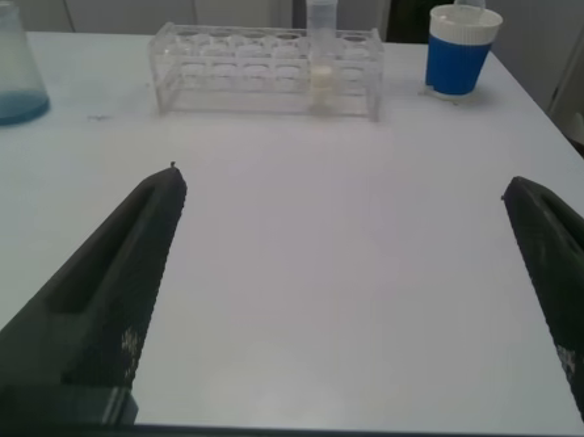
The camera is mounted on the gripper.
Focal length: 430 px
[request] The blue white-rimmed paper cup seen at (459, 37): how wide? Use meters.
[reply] Best guess: 0.06 m.
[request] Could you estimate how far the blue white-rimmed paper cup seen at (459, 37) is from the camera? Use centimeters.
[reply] The depth is 45 cm.
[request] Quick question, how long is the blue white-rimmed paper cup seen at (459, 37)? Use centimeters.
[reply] Looks like 10 cm.
